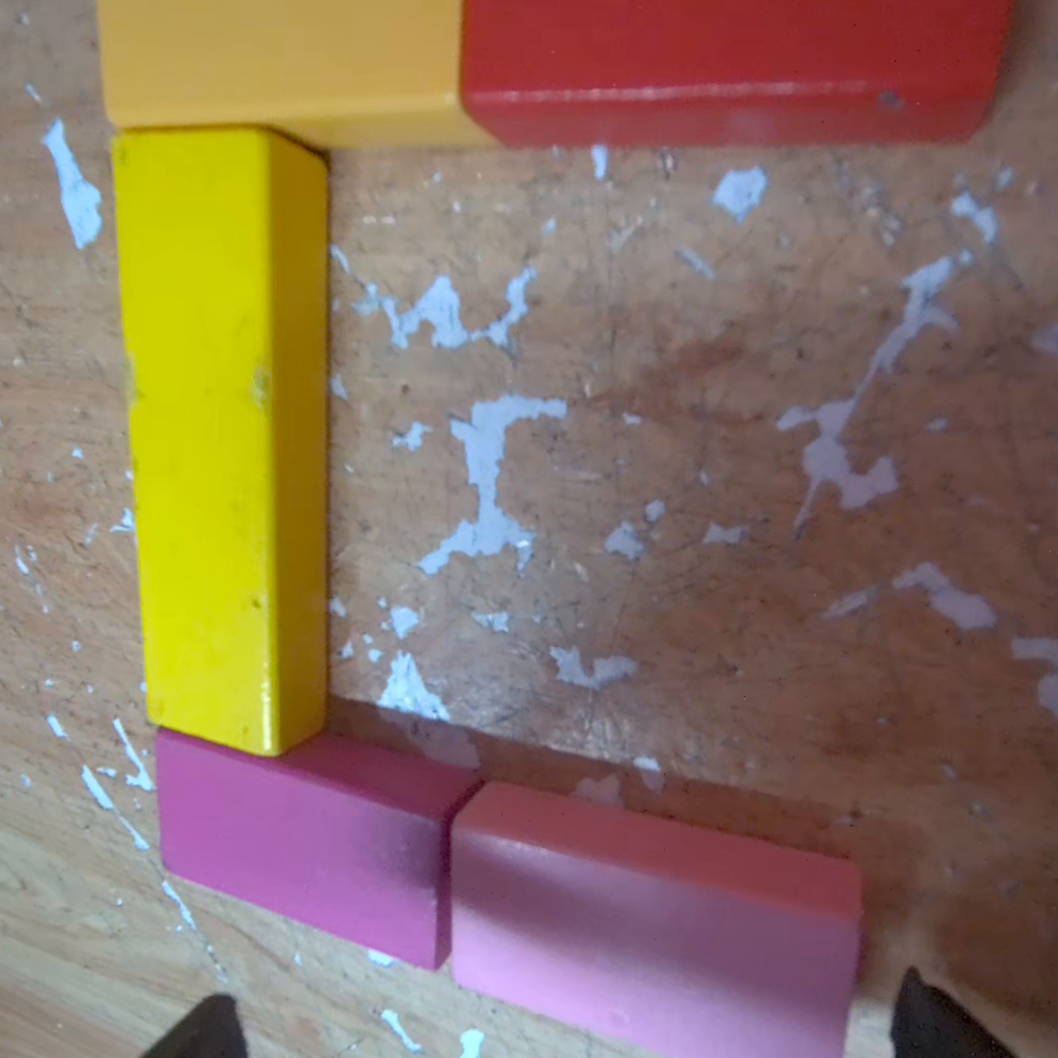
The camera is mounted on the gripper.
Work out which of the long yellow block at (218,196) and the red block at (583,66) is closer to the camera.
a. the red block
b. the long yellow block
a
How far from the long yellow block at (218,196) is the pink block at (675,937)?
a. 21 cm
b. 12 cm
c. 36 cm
b
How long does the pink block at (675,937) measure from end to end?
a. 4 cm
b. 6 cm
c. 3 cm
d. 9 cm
b
